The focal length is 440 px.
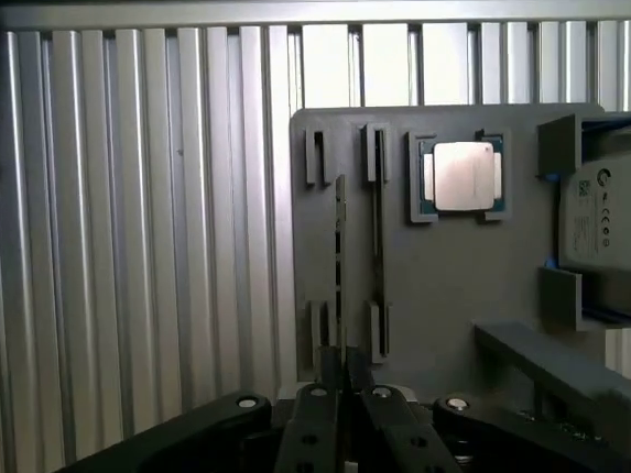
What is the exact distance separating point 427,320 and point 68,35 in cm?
29.7

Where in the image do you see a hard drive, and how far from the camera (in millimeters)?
(613,213), 236 millimeters

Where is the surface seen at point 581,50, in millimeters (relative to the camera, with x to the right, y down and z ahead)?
(179, -125, 292)

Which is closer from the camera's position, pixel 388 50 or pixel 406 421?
pixel 406 421

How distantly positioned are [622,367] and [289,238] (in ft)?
0.816

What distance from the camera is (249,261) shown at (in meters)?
0.285

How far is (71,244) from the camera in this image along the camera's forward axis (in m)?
0.279

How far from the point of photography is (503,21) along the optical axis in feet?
0.950

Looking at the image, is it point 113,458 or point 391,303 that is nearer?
point 113,458

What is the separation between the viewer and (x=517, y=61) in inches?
11.41

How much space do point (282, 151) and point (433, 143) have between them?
9.5 centimetres

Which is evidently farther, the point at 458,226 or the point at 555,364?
the point at 458,226

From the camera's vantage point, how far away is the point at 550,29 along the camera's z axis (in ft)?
0.953

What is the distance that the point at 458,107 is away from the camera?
0.926ft

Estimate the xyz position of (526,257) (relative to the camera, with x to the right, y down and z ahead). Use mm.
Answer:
(139, 14, 288)

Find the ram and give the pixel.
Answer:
(340, 264)

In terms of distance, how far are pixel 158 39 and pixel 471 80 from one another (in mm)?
208

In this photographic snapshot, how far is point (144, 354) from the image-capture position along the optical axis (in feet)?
0.930

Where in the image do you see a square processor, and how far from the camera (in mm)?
[461,176], 270 mm

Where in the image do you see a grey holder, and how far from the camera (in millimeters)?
(448, 285), 286 millimeters

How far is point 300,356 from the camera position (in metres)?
0.288
